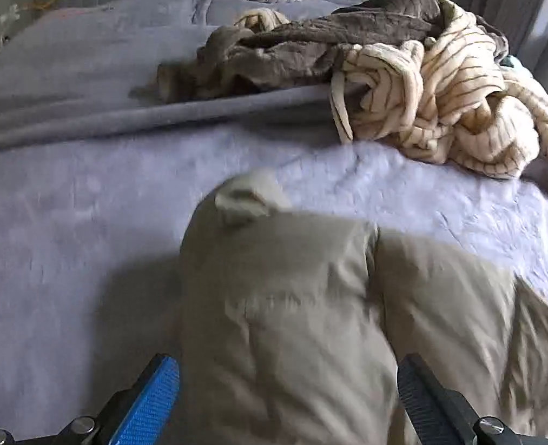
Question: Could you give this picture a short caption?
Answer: Gripper above rumpled clothes on a bed

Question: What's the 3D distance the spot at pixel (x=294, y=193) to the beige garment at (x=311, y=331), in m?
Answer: About 0.249 m.

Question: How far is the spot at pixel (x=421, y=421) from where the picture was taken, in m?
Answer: About 0.079 m.

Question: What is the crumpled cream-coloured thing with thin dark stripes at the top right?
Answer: A bunched-up striped cloth or garment

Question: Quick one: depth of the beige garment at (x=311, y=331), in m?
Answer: About 0.156 m.

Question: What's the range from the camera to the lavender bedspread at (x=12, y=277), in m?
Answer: About 0.257 m.

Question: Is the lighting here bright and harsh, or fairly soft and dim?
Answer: Fairly soft and dim

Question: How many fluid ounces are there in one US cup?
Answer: 8 fluid ounces

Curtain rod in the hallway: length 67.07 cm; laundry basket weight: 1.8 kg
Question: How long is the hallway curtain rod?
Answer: 67.07 cm

